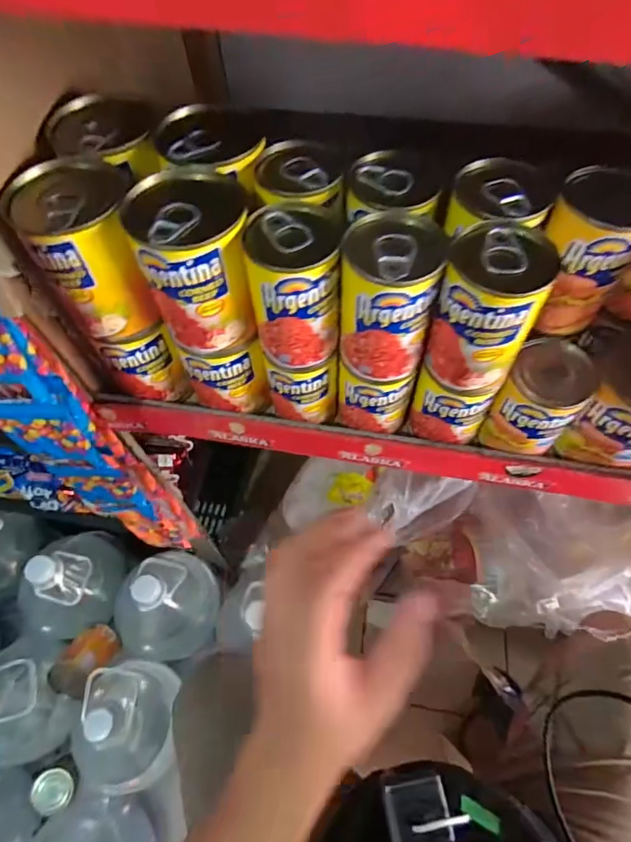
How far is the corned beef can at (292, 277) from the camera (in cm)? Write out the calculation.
Endpoints: (292, 204), (292, 369)
Real span ≈ 9.8 cm
Span in the image = 369 − 204 = 165 px
Focal length ≈ 490 px
Depth = focal length × real span / span in the image = 490 × 9.8 / 165 = 29.1 cm
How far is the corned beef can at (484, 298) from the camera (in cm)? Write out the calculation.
Endpoints: (515, 224), (464, 391)
Real span ≈ 9.9 cm
Span in the image = √((515 − 464)² + (391 − 224)²) = 175 px
Depth = focal length × real span / span in the image = 490 × 9.9 / 175 = 27.7 cm
